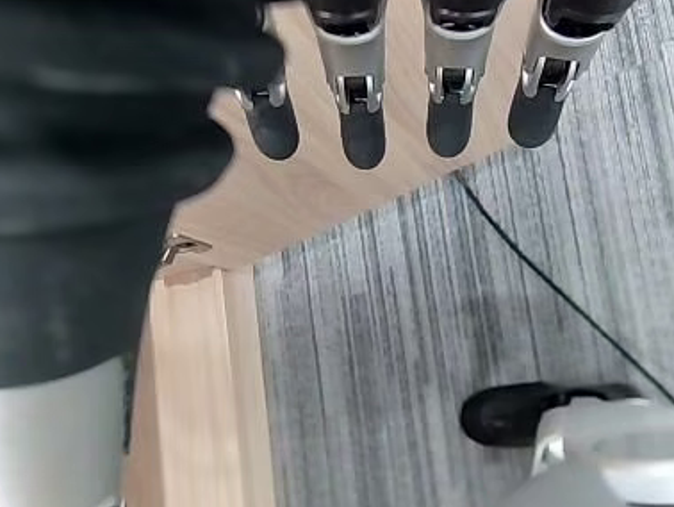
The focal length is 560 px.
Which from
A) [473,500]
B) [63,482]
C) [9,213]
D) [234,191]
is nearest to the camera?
[9,213]

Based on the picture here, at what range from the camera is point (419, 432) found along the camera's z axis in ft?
2.081

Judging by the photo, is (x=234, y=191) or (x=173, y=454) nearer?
(x=234, y=191)

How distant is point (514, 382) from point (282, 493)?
0.311 metres

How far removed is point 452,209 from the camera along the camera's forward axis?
658mm

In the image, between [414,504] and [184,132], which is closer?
[184,132]

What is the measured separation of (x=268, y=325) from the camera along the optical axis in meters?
0.723

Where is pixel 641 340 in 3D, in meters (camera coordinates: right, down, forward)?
(0.307, 0.088, 0.570)

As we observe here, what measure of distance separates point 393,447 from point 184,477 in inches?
9.75

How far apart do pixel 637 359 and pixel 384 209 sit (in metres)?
0.318

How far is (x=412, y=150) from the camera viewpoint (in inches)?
22.20

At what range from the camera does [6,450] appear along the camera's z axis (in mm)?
61

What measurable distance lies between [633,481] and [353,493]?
42.9cm

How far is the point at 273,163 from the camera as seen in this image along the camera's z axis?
49.4cm

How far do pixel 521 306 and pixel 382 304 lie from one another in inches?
6.23

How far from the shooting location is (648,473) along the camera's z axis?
277mm

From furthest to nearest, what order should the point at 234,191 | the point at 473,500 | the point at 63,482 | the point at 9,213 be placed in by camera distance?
the point at 473,500
the point at 234,191
the point at 63,482
the point at 9,213

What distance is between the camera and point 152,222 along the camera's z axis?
0.061 meters

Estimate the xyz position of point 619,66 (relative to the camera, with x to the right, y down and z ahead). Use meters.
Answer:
(0.301, -0.199, 0.615)

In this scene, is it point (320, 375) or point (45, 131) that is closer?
point (45, 131)

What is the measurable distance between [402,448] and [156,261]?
62.1 centimetres

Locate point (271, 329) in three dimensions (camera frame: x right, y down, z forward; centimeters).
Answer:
(-8.5, 9.8, 72.0)

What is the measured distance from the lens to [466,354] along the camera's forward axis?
0.628 metres
